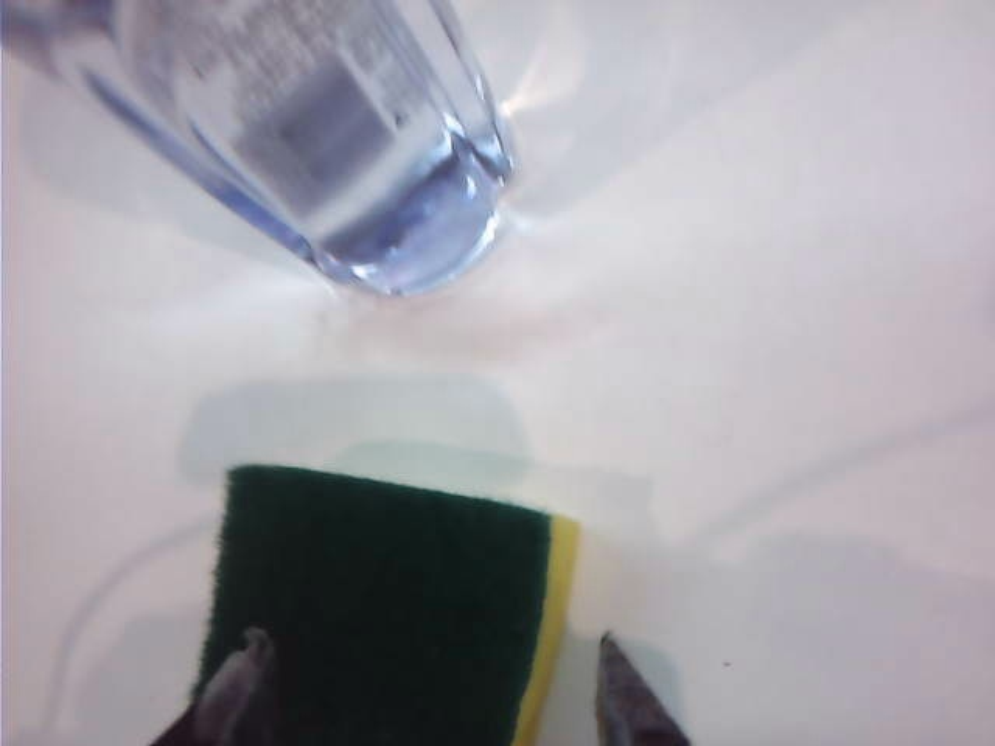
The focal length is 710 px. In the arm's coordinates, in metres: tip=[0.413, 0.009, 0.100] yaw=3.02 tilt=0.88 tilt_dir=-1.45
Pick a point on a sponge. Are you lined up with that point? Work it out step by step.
Sponge: pixel (409, 605)
Where the gripper would land if lowered straight down: (509, 632)
Error right in the image ≈ -0.019 m
Error up in the image ≈ 0.004 m
Image right, in the arm's axes = (cos(yaw), sin(yaw)) = (cos(3.02), sin(3.02)) = (-0.993, 0.121)
Image up, in the arm's axes = (-sin(yaw), cos(yaw)) = (-0.121, -0.993)
Move = error right · image right + error up · image up = -0.019 · (-0.993, 0.121) + 0.004 · (-0.121, -0.993) = (0.018, -0.006) m
Goal = tip + move = (0.413, 0.009) + (0.018, -0.006) = (0.431, 0.003) m
Distance to move = √(0.018² + (-0.006)²) = 0.019 m
Lined up (within 0.02 m)? 0.019 < 0.02, so yes
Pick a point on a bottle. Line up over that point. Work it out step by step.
Bottle: pixel (336, 120)
Where the gripper would land if lowered straight down: (509, 632)
Error right in the image ≈ -0.020 m
Error up in the image ≈ 0.080 m
Image right, in the arm's axes = (cos(yaw), sin(yaw)) = (cos(3.02), sin(3.02)) = (-0.993, 0.121)
Image up, in the arm's axes = (-sin(yaw), cos(yaw)) = (-0.121, -0.993)
Move = error right · image right + error up · image up = -0.020 · (-0.993, 0.121) + 0.080 · (-0.121, -0.993) = (0.010, -0.082) m
Goal = tip + move = (0.413, 0.009) + (0.010, -0.082) = (0.423, -0.073) m
Distance to move = √(0.010² + (-0.082)²) = 0.083 m
Lined up before moving (within 0.02 m)? 0.083 ≥ 0.02, so no
